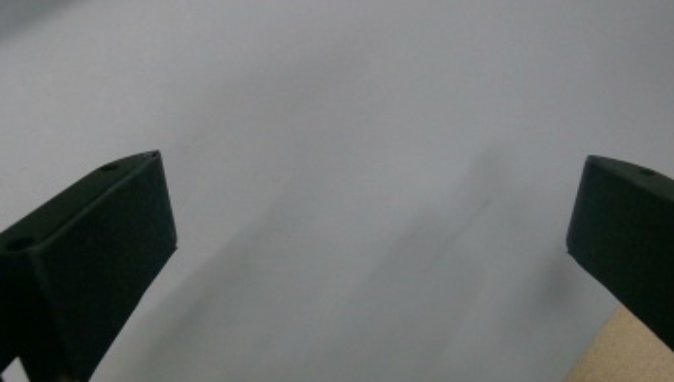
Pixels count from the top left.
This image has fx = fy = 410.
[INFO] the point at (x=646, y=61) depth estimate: 15 cm
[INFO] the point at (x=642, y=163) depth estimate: 13 cm
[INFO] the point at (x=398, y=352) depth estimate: 11 cm
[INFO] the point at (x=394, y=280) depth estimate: 12 cm
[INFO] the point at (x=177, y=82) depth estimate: 15 cm
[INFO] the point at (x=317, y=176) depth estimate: 13 cm
